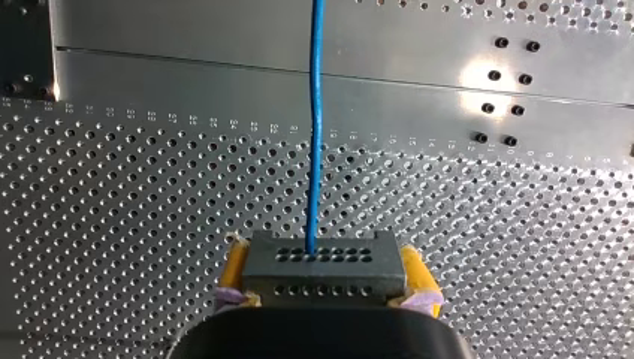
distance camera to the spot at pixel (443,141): 0.452 m
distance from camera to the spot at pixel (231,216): 0.475 m
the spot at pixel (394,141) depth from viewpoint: 0.452 m
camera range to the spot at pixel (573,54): 0.427 m
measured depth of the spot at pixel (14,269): 0.492 m
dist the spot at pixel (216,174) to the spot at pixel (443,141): 0.233 m
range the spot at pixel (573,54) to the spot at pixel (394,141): 0.185 m
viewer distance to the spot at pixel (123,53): 0.427 m
